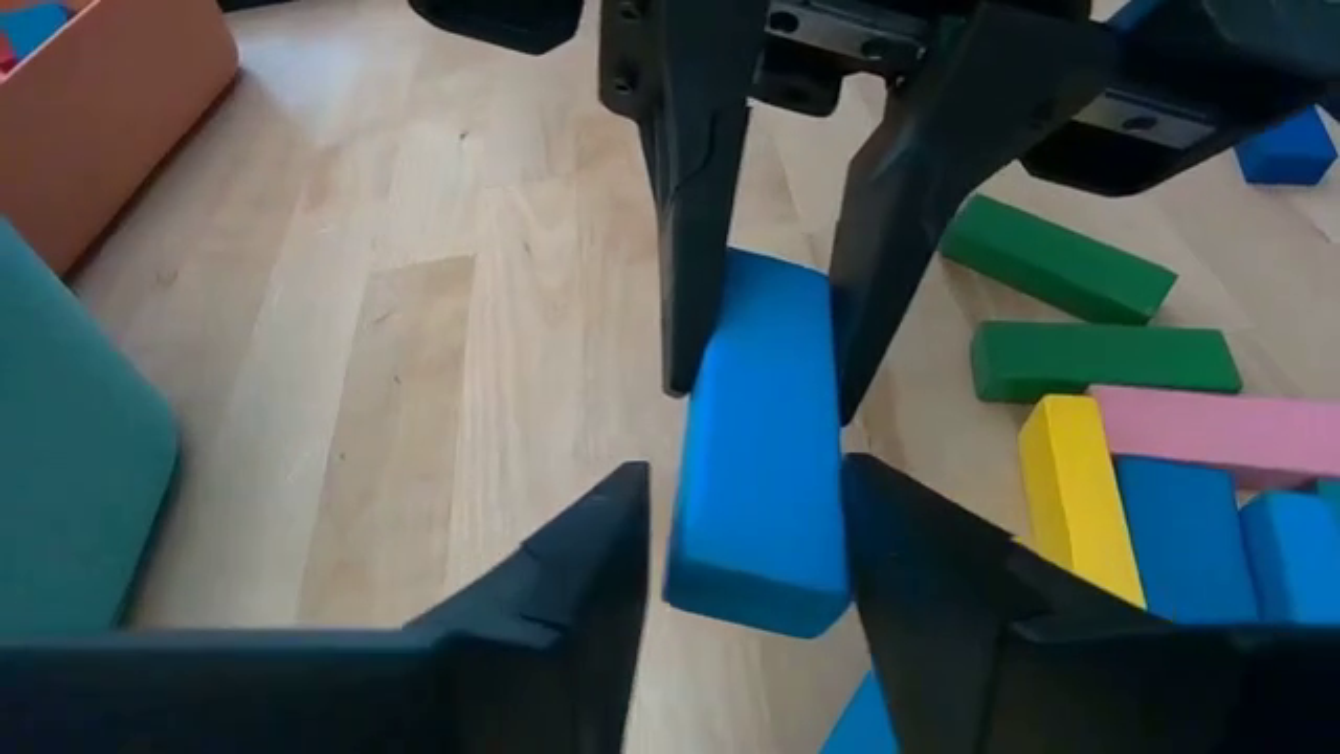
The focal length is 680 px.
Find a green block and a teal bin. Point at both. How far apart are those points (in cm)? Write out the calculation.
Green block: at (1077, 273), depth: about 23.6 cm
Teal bin: at (86, 415), depth: about 20.1 cm
Gap in the image plane: about 32.0 cm
Depth gap = 23.6 - 20.1 = 3.5 cm
Straight-line distance = sqrt(gap in the image plane^2 + depth gap^2) = sqrt(32.0^2 + 3.5^2) = 32.2 cm
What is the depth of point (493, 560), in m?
0.211
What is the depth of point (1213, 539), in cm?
17.5
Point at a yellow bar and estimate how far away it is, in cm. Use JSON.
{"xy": [1081, 537], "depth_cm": 17.1}
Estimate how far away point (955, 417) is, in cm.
22.2
